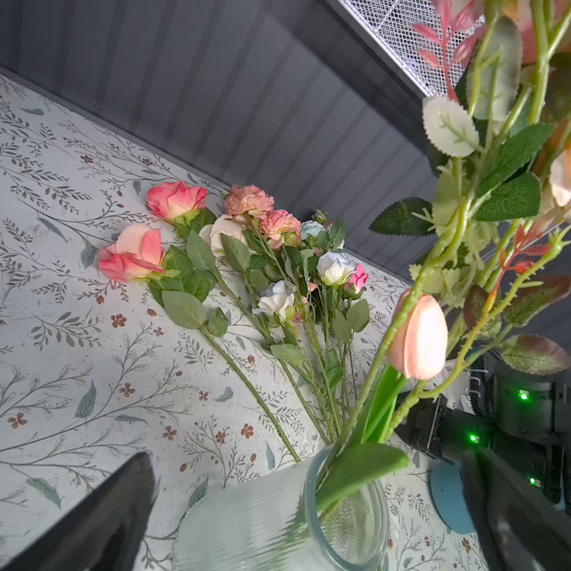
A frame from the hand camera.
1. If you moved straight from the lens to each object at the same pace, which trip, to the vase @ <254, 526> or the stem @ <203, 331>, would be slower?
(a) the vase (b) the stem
(b) the stem
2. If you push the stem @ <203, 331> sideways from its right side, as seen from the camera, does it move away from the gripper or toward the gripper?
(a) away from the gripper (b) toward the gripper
(a) away from the gripper
